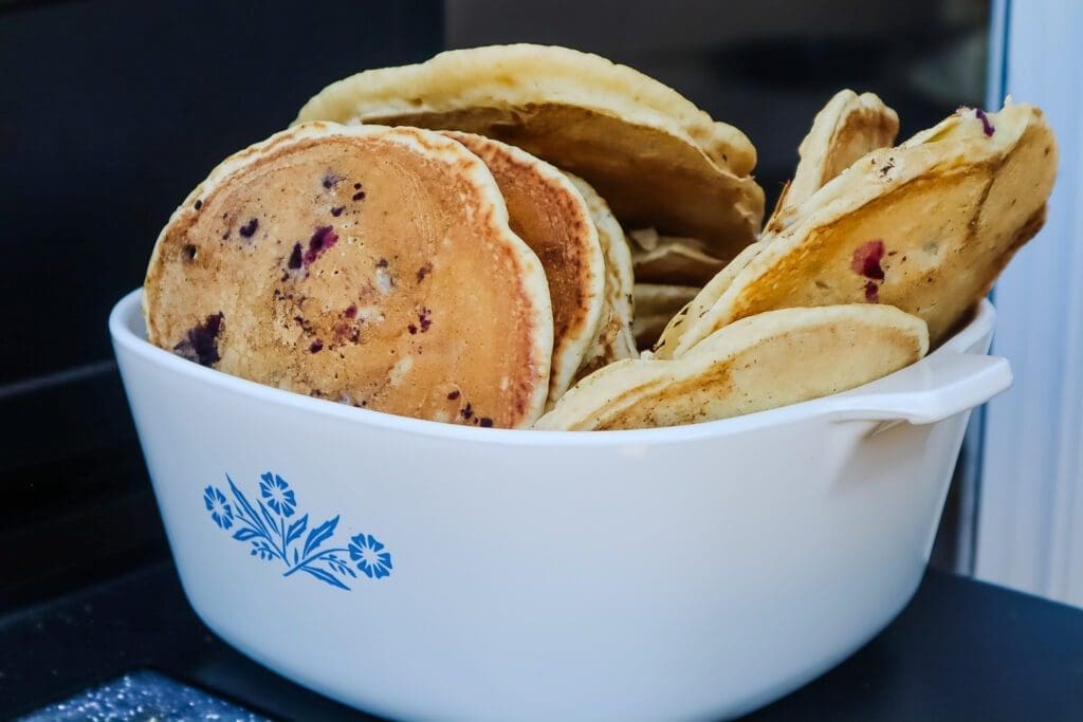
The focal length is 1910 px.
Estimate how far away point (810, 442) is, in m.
0.461
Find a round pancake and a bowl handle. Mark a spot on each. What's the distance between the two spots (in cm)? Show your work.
Round pancake: at (577, 132), depth ≈ 53.0 cm
Bowl handle: at (928, 390), depth ≈ 45.7 cm
Difference in the image plane ≈ 10.9 cm
Depth difference = 53.0 - 45.7 = 7.3 cm
Total distance = sqrt(difference in the image plane^2 + depth difference^2) = sqrt(10.9^2 + 7.3^2) = 13.1 cm
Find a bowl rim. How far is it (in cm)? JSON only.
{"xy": [505, 437], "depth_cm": 44.5}
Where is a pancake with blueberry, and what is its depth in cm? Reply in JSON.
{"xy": [359, 276], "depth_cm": 50.4}
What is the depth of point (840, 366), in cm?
47.3
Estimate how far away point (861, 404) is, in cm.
45.7
